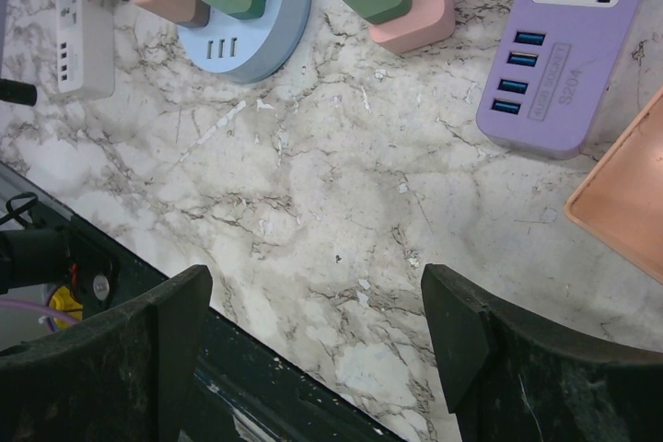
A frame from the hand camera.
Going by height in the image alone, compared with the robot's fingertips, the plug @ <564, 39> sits higher.
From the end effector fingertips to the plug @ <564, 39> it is 15 centimeters.
